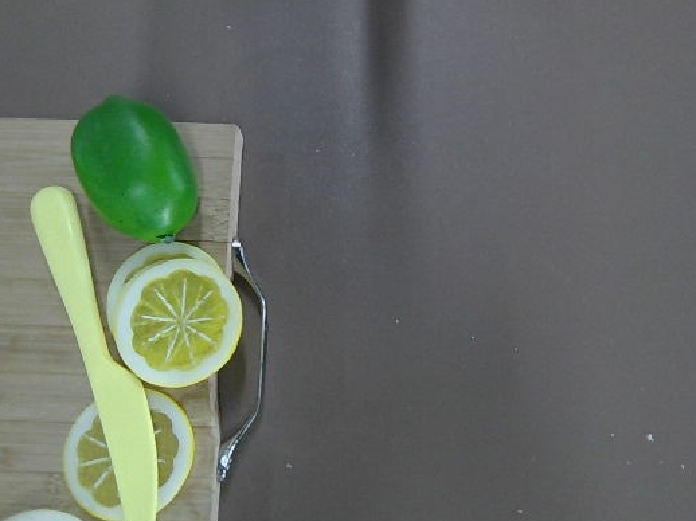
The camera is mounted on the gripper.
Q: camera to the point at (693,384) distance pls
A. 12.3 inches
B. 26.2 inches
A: A
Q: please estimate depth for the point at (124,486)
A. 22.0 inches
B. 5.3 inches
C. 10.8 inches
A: C
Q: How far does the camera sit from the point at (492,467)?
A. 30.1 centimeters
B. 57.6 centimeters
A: A
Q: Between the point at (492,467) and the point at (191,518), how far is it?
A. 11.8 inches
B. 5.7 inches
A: B
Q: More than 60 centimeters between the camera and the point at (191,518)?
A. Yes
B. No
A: B
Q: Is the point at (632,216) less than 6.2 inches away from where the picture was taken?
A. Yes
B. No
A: B
